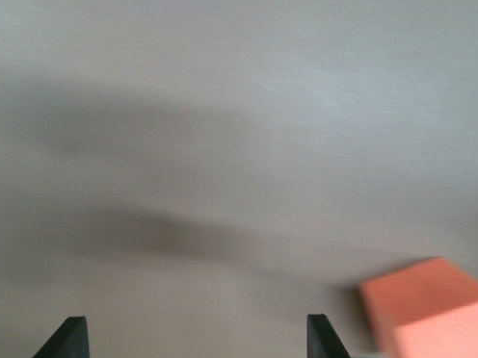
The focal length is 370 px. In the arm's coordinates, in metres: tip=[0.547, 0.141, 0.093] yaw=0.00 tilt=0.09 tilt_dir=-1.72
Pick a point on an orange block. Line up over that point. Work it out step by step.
Orange block: pixel (442, 326)
Spot straight below the gripper: (208, 242)
Gap right in the image ~ 0.136 m
Gap up in the image ~ -0.032 m
Image right, in the arm's axes = (cos(yaw), sin(yaw)) = (cos(0.00), sin(0.00)) = (1.000, 0.000)
Image up, in the arm's axes = (-sin(yaw), cos(yaw)) = (0.000, 1.000)
Move = gap right * image right + gap up * image up = 0.136 * (1.000, 0.000) + (-0.032) * (0.000, 1.000) = (0.136, -0.032) m
Goal = tip + move = (0.547, 0.141) + (0.136, -0.032) = (0.683, 0.109) m
Distance to move = sqrt(0.136**2 + (-0.032)**2) = 0.140 m
Already lined up (within 0.02 m)? 0.140 >= 0.02, so no
